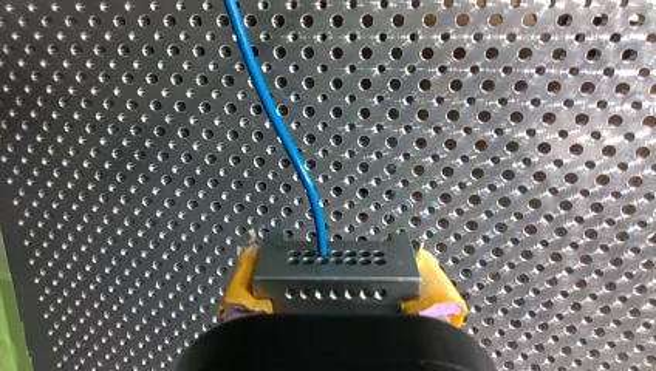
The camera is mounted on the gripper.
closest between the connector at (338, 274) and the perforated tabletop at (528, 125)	the connector
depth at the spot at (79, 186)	39.7cm
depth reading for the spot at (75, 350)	47.1cm
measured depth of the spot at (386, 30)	30.4cm
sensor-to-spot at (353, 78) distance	32.0cm
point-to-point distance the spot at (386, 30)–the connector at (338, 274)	23.2cm
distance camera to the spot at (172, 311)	42.7cm
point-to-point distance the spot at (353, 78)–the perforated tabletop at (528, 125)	12.0cm
